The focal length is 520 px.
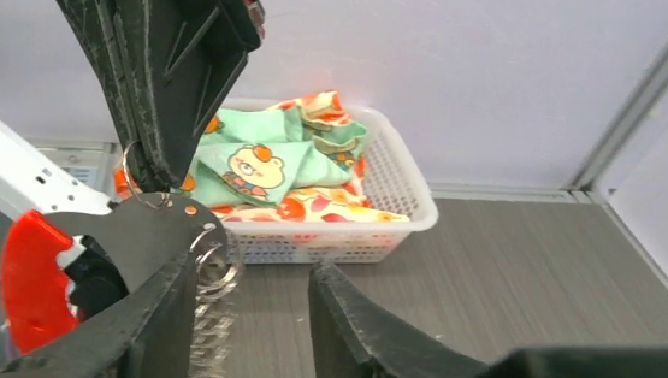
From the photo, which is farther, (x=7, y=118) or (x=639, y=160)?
(x=639, y=160)

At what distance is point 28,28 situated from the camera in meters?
0.61

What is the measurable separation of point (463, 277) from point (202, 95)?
1.898 ft

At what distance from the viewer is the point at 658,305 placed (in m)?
0.76

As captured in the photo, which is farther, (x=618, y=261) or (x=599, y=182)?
(x=599, y=182)

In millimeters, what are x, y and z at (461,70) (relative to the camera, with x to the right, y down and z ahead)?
(180, -170, 788)

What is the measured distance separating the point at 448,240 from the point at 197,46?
61.0cm

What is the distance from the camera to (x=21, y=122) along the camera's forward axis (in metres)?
0.69

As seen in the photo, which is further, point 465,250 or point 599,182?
point 599,182

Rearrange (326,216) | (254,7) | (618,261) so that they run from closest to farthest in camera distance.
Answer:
(254,7), (326,216), (618,261)

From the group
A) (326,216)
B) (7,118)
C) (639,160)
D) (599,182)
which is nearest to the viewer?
(326,216)

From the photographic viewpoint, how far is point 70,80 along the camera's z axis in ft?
2.19

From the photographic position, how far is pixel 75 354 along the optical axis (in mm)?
73

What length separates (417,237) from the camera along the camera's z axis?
749mm

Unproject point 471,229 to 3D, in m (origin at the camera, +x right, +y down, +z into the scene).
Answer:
(0.196, 0.059, 0.791)

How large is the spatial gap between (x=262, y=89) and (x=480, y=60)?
0.31 m

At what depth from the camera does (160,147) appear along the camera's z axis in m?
0.16

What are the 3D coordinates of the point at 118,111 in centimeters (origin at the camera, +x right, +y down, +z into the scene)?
(-7.2, -2.6, 16.7)

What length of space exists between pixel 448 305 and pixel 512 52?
37.4 cm

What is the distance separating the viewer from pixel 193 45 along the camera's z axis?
19.1 cm

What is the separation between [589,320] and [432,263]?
0.20 metres

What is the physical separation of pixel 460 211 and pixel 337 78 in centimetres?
27.1

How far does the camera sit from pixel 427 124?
0.84m
